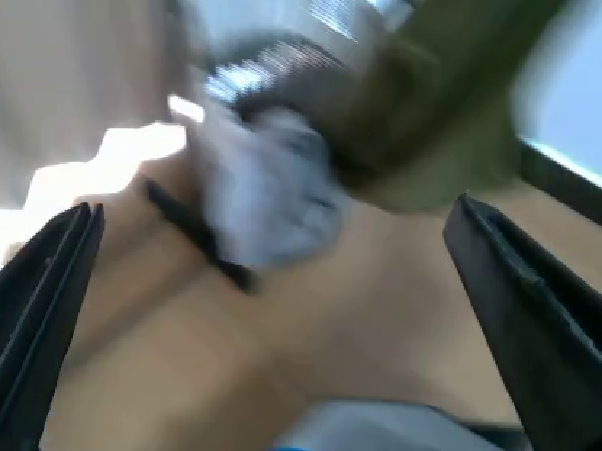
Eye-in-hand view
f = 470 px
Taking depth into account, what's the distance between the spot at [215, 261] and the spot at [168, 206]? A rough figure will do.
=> About 181mm, straight-line.
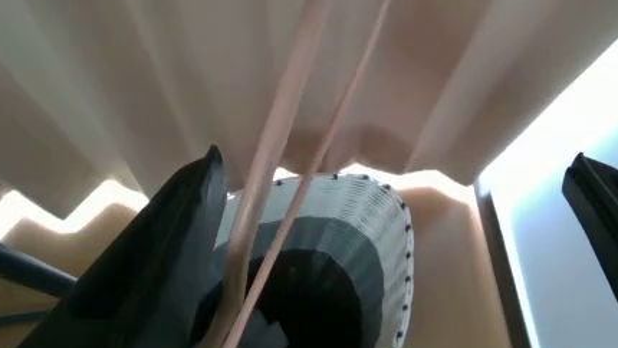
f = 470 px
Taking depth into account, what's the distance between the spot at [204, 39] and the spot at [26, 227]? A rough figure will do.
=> About 687mm, straight-line.
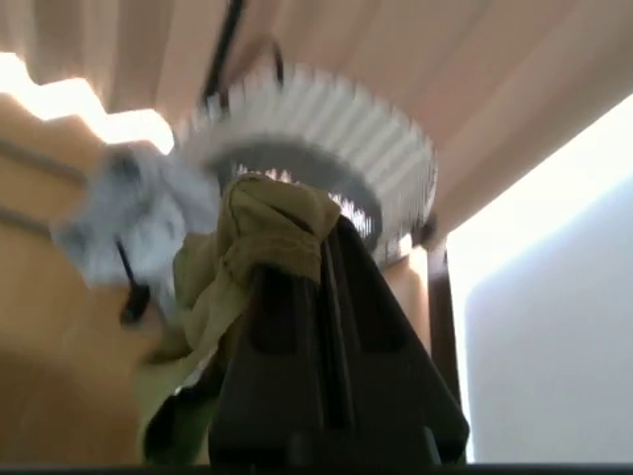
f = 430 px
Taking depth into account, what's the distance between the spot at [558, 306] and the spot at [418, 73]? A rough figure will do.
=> About 522mm, straight-line.
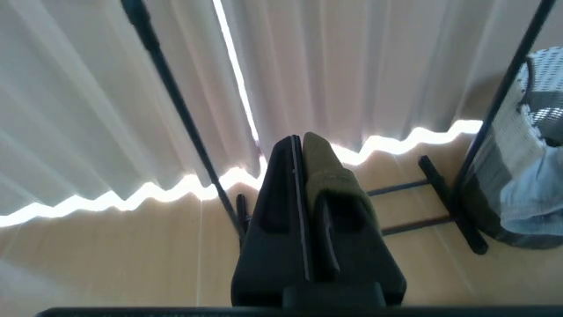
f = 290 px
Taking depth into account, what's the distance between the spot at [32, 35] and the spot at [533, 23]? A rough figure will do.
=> About 1166mm, straight-line.
